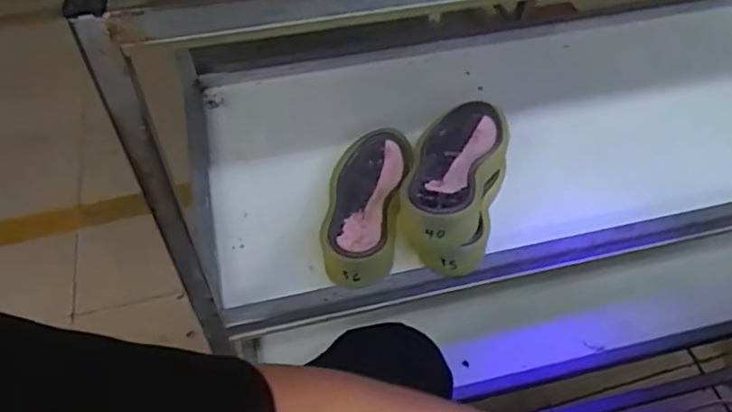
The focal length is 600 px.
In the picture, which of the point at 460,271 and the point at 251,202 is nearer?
the point at 460,271

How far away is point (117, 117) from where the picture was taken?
1.399ft

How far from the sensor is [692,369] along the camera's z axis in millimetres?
1400

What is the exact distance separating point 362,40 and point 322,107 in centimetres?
14.2

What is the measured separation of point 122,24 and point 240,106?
2.031ft

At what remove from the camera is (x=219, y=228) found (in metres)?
0.79

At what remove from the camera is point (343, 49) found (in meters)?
0.96

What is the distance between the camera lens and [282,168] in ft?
2.75

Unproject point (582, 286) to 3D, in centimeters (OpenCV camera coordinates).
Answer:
(42.3, 15.8, 116.4)

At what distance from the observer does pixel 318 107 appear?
1032 millimetres

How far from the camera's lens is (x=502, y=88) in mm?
1068

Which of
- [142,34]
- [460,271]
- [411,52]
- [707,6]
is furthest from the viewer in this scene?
[707,6]

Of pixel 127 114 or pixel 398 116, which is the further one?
pixel 398 116

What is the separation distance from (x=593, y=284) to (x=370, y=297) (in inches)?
25.02

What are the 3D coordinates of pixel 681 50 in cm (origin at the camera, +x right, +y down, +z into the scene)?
(59.9, -29.6, 112.8)

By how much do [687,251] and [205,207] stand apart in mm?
970

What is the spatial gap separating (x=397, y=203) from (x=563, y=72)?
51.8 cm

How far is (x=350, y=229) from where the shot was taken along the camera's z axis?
2.354 feet

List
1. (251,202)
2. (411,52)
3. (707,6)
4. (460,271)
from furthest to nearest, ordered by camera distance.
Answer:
(707,6) → (411,52) → (251,202) → (460,271)

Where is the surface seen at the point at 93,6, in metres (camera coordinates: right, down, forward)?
(-0.167, -0.122, 0.364)

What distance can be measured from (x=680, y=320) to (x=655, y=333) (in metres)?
0.06

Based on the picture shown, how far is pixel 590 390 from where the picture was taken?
140.1 centimetres

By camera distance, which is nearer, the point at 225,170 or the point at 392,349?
the point at 392,349
